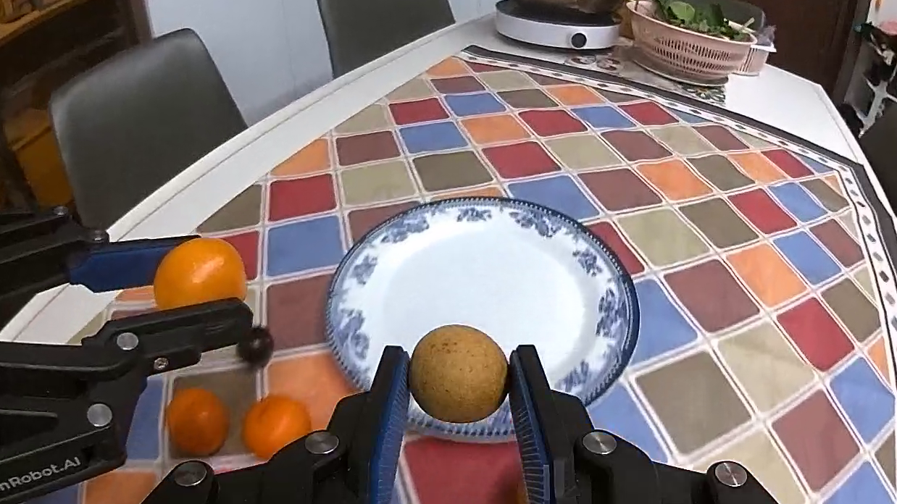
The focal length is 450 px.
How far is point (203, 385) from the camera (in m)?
0.258
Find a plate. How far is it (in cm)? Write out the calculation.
Pixel: (506, 267)
Edges: (329, 286), (637, 307)
Size in the image = sqrt((637 - 329)**2 + (307 - 286)**2) = 309 px
Real size ~ 22.0 cm
Depth = focal length * real size / size in the image = 450 * 22.0 / 309 = 32.0 cm
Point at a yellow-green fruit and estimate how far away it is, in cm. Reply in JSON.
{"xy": [458, 375], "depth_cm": 10.7}
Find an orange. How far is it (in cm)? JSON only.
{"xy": [204, 267], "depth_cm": 13.3}
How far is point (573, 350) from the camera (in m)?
0.279
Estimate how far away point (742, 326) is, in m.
0.293
